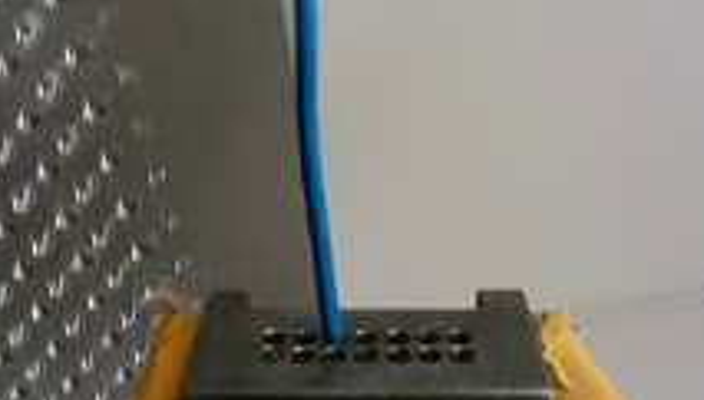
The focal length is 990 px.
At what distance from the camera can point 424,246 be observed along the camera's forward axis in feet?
3.978

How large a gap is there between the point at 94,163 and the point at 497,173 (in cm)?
88.2

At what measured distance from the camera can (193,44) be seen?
0.961ft

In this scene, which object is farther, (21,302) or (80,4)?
(21,302)

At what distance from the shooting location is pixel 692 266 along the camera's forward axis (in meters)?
1.308

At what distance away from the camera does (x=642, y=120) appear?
1150 mm

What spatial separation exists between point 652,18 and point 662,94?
0.337 feet

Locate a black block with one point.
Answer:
(371, 371)

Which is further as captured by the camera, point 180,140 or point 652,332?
point 652,332

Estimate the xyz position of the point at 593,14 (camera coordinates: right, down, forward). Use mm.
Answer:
(254, -195, 1051)

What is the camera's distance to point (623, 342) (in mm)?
1286

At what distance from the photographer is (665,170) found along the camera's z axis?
1202 millimetres

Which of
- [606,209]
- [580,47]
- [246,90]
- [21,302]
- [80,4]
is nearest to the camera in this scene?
[80,4]

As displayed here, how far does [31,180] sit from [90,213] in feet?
0.072

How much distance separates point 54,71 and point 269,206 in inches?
3.27

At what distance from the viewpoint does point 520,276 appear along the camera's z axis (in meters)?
1.269

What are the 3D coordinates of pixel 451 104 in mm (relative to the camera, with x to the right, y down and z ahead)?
(109, -105, 1092)

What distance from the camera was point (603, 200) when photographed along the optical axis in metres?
1.214
